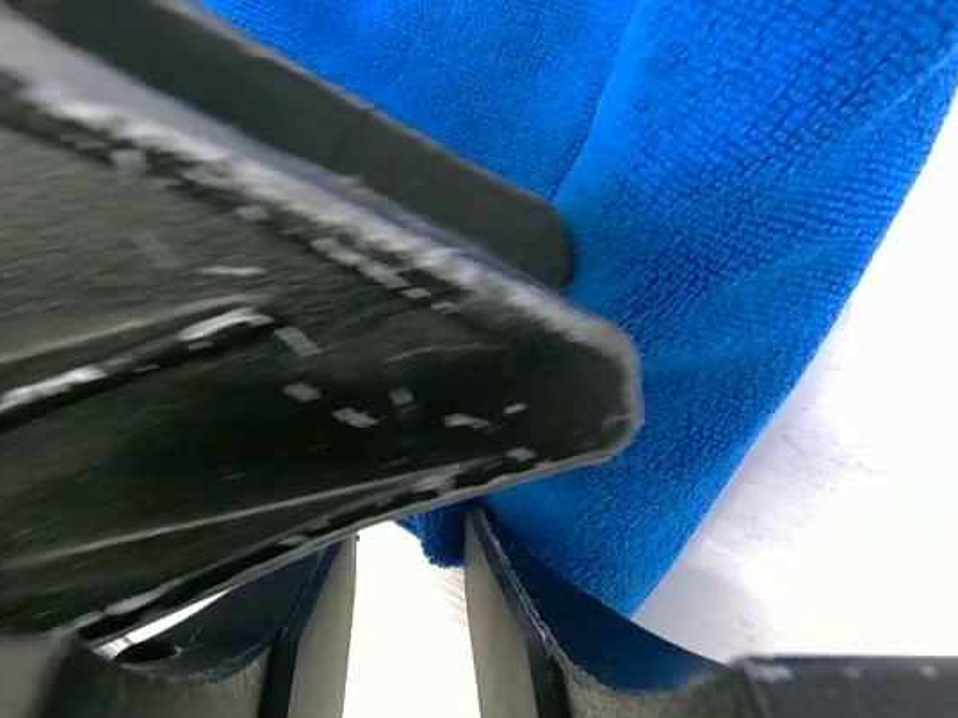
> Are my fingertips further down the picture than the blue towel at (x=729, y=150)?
Yes
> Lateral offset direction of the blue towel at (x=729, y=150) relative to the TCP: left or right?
Right
